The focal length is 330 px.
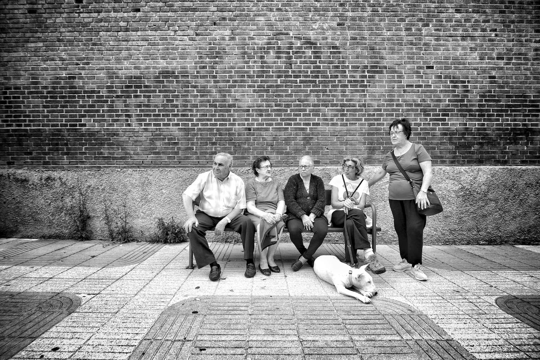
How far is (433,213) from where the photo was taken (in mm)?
3986

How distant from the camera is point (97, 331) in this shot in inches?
106

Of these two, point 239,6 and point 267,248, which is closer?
point 267,248

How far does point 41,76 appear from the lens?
19.8 feet

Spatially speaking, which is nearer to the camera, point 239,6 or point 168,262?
point 168,262

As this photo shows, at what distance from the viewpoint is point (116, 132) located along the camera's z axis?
19.8 feet

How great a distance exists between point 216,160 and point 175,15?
127 inches

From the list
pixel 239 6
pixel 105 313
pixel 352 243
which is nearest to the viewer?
pixel 105 313

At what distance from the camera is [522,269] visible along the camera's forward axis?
4492mm

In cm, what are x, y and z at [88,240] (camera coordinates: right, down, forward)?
(-337, 112, 605)

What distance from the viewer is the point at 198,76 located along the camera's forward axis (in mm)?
5980

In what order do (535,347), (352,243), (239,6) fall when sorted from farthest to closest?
(239,6) → (352,243) → (535,347)

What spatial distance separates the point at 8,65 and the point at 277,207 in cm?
572

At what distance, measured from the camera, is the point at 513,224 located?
5.90m

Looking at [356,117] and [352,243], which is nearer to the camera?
[352,243]

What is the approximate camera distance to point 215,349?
243 cm

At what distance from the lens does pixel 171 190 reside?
5.95 metres

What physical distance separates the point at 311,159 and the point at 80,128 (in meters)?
4.36

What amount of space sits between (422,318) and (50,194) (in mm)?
6289

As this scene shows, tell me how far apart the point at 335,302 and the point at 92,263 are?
136 inches

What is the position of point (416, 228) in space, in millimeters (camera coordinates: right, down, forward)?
(1849, 606, 4113)

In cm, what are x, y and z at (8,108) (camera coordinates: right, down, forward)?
(-486, -133, 606)

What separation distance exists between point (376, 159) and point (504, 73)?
9.39 ft
